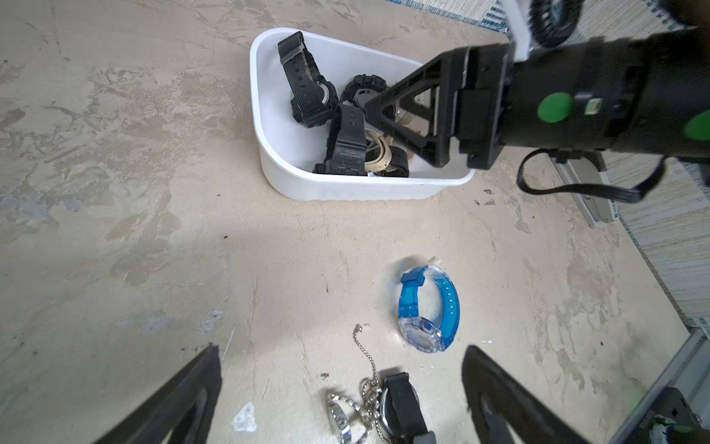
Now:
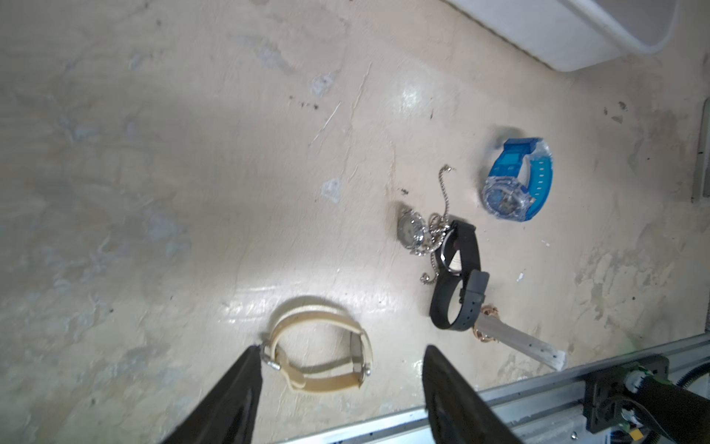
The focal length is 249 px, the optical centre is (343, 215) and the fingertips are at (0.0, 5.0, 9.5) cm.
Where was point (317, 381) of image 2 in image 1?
out of view
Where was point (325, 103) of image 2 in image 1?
[220, 335]
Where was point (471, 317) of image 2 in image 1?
out of view
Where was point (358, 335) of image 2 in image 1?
out of view
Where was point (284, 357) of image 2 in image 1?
out of view
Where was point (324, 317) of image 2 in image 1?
out of view
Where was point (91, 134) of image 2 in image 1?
out of view
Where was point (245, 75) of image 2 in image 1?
[131, 353]
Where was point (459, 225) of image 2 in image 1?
[390, 381]
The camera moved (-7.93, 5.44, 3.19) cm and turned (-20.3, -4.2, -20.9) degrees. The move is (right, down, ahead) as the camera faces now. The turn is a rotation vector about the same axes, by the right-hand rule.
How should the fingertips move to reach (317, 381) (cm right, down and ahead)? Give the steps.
In image 1: out of view, so can't triangulate
Depth by eye: about 18.0 cm
Right of the camera: about -1.9 cm
Down from the camera: about 11.3 cm
From the fingertips = (right, down, depth) - fingertips = (-1.9, 11.3, 18.0) - (0.0, 5.0, 9.5) = (-1.9, 6.3, 8.5) cm
Between the fingers? no
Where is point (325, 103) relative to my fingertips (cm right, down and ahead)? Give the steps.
In image 1: (220, 335)
Lens distortion: small, but non-square pixels can throw off triangulation
Depth by eye: about 17.8 cm
Right of the camera: about -1.2 cm
Down from the camera: about -7.5 cm
From the fingertips = (right, down, depth) - fingertips = (-1.2, -7.5, 17.8) - (0.0, 5.0, 9.5) = (-1.2, -12.5, 8.3) cm
Between the fingers? no
